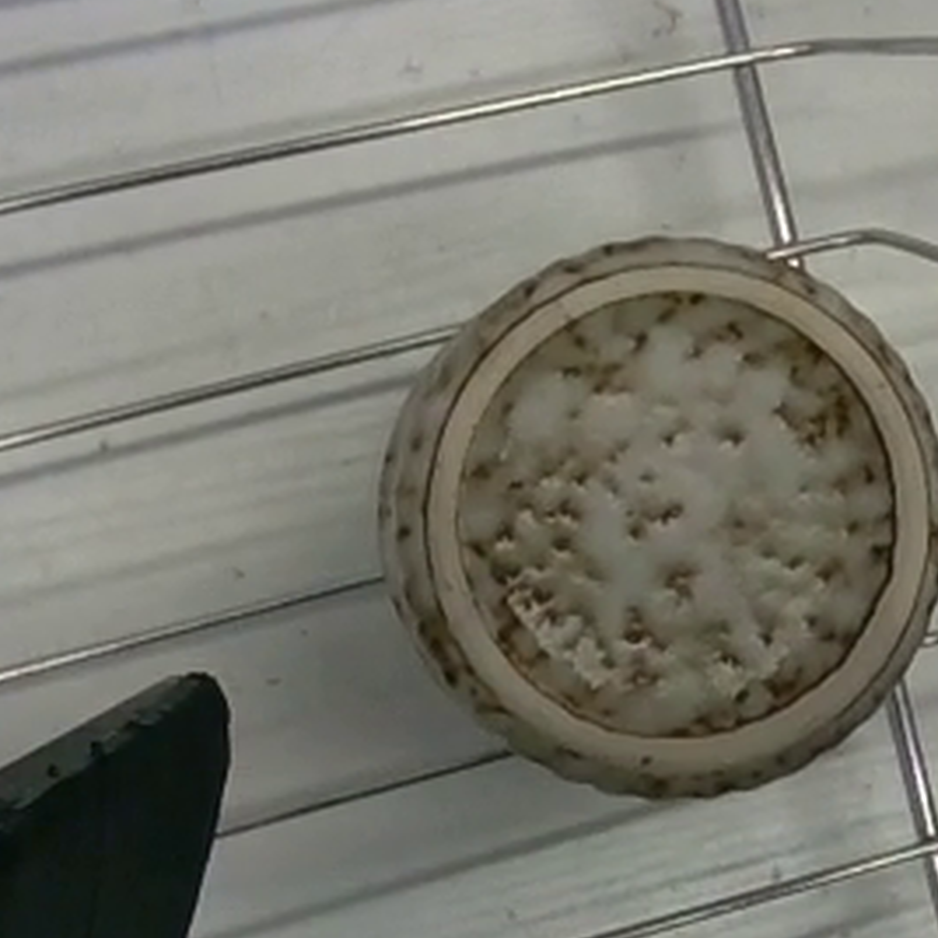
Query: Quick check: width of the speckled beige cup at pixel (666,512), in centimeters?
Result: 6.3
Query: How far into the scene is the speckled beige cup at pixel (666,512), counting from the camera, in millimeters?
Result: 157
